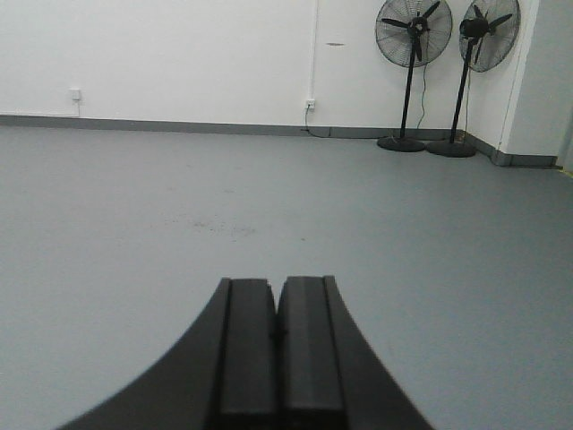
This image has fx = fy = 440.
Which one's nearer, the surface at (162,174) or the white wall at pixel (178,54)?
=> the surface at (162,174)
